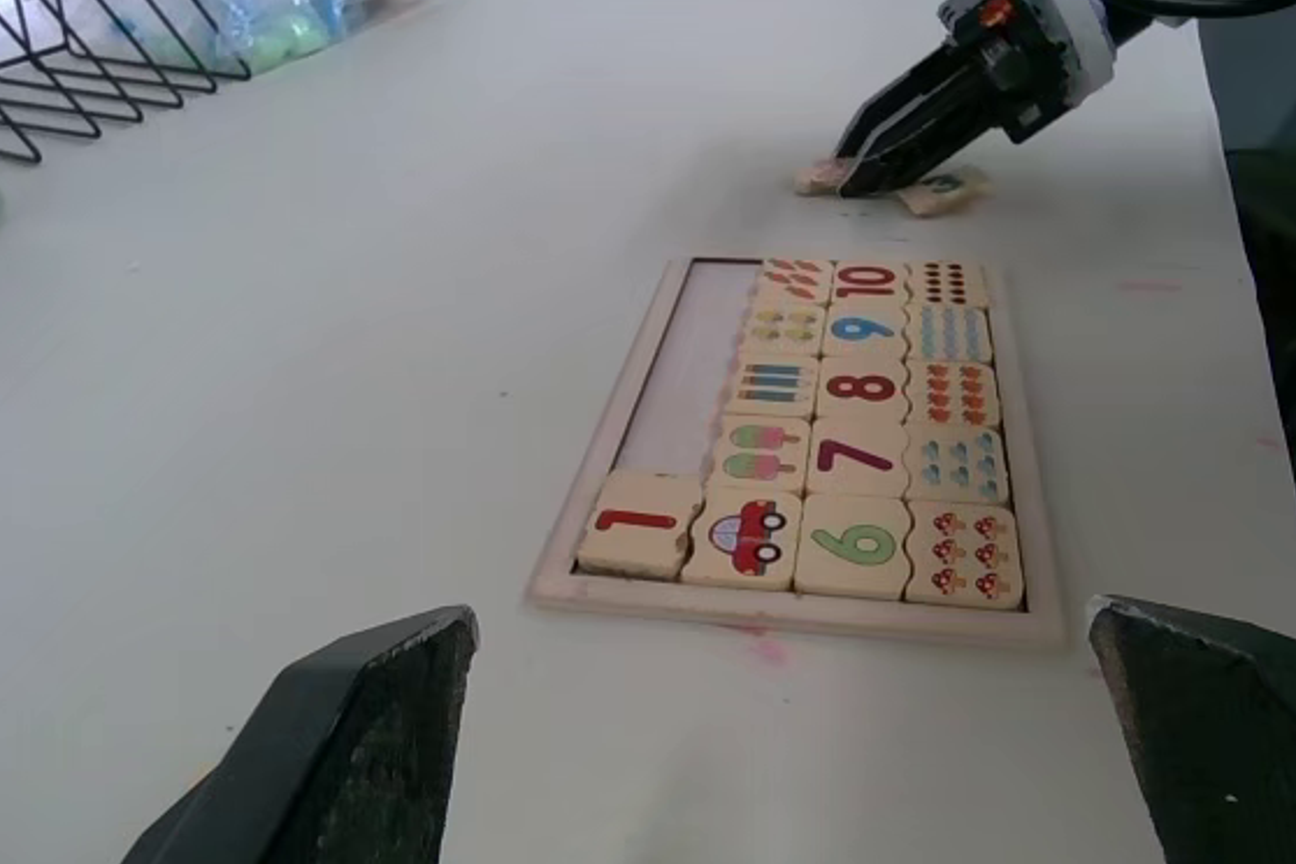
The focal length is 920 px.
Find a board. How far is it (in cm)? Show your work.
Pixel: (888, 451)
Edge pixels: (597, 426), (1037, 457)
Size in pixels = √((1037 - 597)² + (457 - 426)²) = 441 px
True size ≈ 12.9 cm
Distance = focal length × true size / size in pixels = 920 × 12.9 / 441 = 26.9 cm
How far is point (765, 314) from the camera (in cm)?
32.3
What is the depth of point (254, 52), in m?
0.579
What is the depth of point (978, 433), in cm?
26.7
